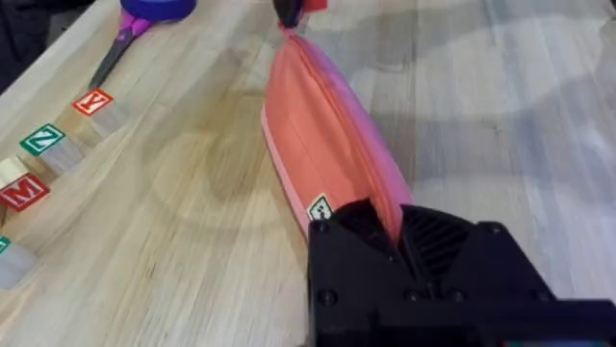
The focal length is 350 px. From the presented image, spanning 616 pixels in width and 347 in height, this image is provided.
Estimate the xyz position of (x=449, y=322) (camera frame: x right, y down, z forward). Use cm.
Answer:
(4.1, 4.1, 9.8)

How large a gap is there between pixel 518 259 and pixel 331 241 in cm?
7.0

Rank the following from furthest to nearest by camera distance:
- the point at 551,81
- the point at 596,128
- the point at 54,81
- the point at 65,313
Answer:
the point at 54,81, the point at 551,81, the point at 596,128, the point at 65,313

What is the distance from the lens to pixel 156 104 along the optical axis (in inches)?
14.73

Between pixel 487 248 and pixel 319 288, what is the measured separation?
69 millimetres

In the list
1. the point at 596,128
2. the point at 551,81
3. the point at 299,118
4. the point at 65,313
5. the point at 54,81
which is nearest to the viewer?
the point at 299,118

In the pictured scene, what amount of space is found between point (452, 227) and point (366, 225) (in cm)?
3.8

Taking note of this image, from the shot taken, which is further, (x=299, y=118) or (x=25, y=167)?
(x=25, y=167)

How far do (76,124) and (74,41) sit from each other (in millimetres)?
154

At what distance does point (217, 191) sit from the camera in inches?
12.17

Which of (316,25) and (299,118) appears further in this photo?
(316,25)

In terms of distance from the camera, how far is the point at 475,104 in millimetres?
353

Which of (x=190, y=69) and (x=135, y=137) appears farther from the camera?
(x=190, y=69)

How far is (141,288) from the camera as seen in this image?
0.865 ft

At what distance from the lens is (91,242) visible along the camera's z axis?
0.287 metres

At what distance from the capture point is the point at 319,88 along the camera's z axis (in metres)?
0.220

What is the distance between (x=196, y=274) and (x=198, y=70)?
0.788 feet

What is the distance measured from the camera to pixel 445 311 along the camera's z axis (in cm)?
10.2

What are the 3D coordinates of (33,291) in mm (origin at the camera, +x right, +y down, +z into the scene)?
(-207, 87, 267)

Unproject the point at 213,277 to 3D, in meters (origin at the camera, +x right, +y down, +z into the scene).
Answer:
(-0.070, 0.076, 0.266)

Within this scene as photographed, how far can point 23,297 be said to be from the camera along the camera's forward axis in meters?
0.265

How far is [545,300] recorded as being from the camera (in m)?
0.111

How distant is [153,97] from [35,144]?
11.7 centimetres
